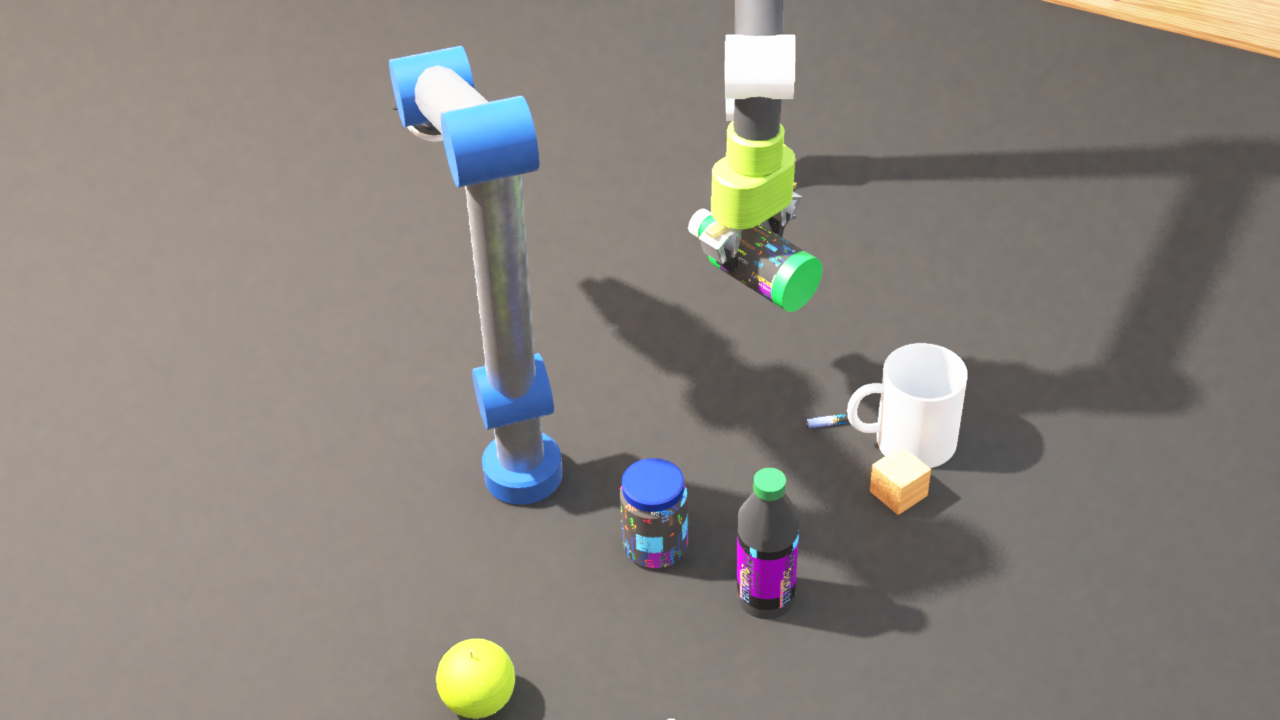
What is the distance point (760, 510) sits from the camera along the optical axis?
4.837ft

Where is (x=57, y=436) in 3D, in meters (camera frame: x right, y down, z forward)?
(-0.668, 0.088, 1.789)

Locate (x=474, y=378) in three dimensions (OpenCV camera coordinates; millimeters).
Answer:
(-172, 19, 1620)

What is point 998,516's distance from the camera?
1.653 meters

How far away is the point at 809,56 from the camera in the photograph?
2299 mm

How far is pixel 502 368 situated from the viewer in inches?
61.17

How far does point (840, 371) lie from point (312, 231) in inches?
28.48

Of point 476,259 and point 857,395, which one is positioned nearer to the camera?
point 476,259

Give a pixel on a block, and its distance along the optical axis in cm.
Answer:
[900,480], 163.6 cm

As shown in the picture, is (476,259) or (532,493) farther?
(532,493)

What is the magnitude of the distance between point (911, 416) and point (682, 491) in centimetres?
27.1

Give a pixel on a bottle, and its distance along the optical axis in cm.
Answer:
[769,264], 159.5 cm

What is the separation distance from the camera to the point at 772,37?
1476 mm

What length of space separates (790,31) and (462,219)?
0.631 metres

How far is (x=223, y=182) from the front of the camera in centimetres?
212.7

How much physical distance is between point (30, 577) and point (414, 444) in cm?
42.6

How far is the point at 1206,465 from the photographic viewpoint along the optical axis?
5.558 feet

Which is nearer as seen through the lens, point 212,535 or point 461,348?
point 212,535

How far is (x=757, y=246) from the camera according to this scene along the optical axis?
1.608m
